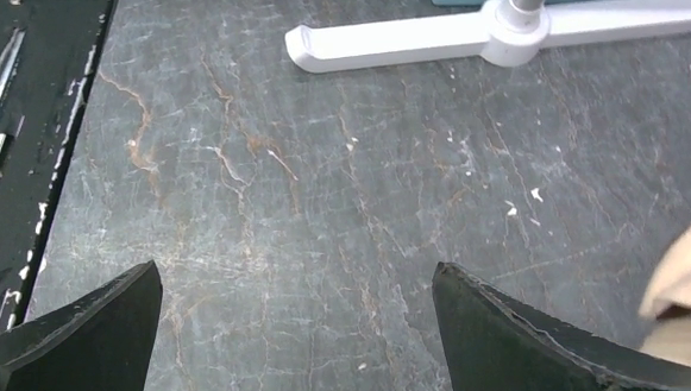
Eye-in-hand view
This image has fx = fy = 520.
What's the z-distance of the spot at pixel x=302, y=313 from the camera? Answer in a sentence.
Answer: The estimated depth of the spot at pixel x=302, y=313 from the camera is 34.0 cm.
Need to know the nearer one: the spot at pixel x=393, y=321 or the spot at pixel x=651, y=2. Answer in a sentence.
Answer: Looking at the spot at pixel x=393, y=321 and the spot at pixel x=651, y=2, what sits nearer the lens is the spot at pixel x=393, y=321.
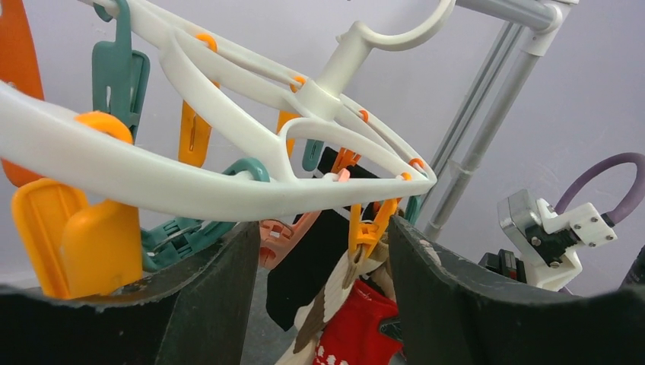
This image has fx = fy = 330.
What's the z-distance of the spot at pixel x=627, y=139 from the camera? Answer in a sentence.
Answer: The estimated depth of the spot at pixel x=627, y=139 from the camera is 52.7 cm.
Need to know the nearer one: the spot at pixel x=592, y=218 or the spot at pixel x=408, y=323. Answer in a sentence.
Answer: Looking at the spot at pixel x=592, y=218 and the spot at pixel x=408, y=323, what sits nearer the lens is the spot at pixel x=408, y=323.
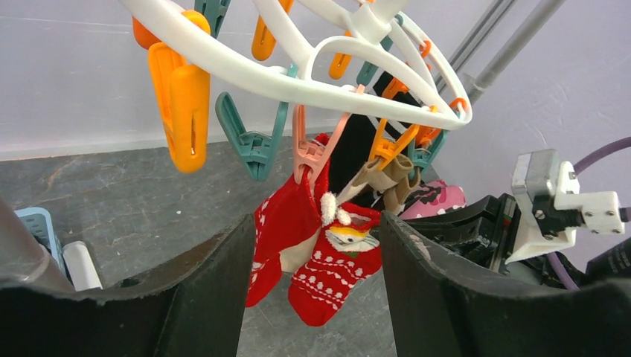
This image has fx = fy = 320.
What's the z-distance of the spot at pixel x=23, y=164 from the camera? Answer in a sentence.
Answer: The estimated depth of the spot at pixel x=23, y=164 from the camera is 53.0 cm.
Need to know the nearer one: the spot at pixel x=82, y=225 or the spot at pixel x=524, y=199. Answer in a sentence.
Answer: Looking at the spot at pixel x=82, y=225 and the spot at pixel x=524, y=199, what sits nearer the lens is the spot at pixel x=524, y=199.
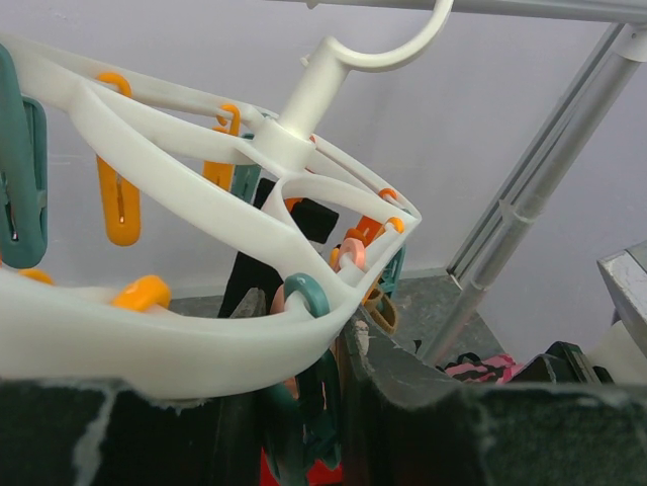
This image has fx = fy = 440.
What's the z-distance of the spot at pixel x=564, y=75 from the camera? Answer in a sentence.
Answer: The estimated depth of the spot at pixel x=564, y=75 from the camera is 67.3 cm.
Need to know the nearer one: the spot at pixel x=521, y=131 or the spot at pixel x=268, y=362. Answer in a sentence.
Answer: Looking at the spot at pixel x=521, y=131 and the spot at pixel x=268, y=362, what sits nearer the lens is the spot at pixel x=268, y=362.
